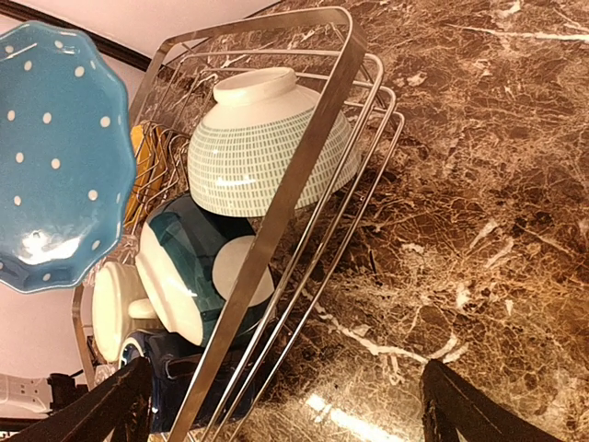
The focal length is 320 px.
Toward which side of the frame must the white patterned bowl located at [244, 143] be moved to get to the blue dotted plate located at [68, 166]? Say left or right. Left.
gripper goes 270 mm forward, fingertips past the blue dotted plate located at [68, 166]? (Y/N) Y.
